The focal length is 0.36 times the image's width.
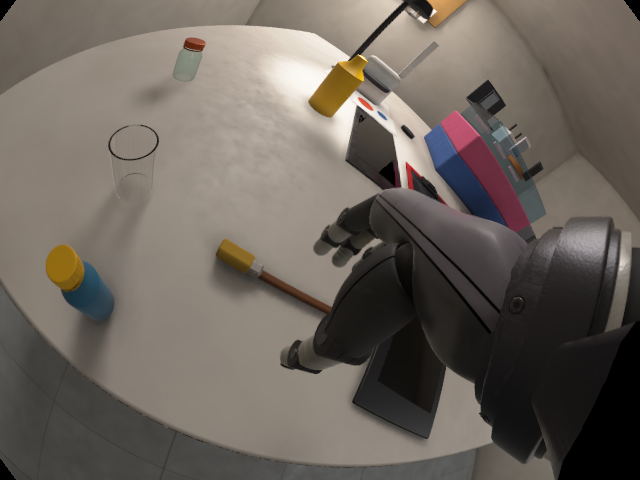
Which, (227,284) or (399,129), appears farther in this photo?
(399,129)

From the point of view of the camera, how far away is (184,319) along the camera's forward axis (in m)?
0.214

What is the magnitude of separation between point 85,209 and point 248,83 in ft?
1.685

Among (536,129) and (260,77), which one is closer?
(260,77)

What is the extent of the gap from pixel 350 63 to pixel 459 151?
844mm

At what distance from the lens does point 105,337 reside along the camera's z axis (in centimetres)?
15.0

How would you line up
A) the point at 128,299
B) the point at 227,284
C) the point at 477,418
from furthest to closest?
1. the point at 477,418
2. the point at 227,284
3. the point at 128,299

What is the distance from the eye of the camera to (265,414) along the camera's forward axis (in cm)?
20.9

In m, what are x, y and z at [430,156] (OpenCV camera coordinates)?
(0.699, -0.528, 1.300)

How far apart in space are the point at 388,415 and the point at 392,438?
54 mm

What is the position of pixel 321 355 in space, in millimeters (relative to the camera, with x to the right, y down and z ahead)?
(1, 49, 90)

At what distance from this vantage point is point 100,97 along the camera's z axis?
234mm

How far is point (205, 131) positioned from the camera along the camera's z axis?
35.1 cm

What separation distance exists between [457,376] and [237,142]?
0.721 m

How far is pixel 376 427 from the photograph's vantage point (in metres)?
0.271

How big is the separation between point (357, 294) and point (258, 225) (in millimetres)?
274

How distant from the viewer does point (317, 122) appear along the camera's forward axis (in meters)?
0.600

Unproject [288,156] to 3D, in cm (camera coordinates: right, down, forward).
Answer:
(-6.4, -16.9, 44.9)

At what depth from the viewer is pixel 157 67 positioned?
346 mm

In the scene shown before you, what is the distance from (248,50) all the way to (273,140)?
55.5 centimetres

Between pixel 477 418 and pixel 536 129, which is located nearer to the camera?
pixel 477 418

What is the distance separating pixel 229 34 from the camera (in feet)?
2.103

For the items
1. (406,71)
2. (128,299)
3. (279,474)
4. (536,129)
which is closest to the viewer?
(128,299)
